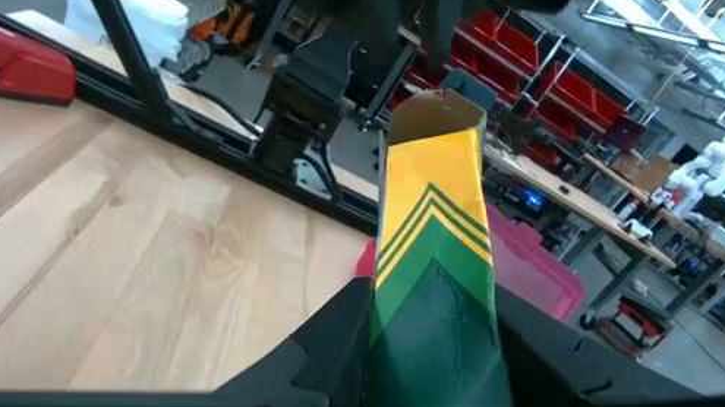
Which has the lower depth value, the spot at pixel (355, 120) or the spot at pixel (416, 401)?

spot at pixel (416, 401)

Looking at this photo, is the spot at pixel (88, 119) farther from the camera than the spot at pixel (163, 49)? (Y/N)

N.

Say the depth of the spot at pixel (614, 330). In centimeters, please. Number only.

327

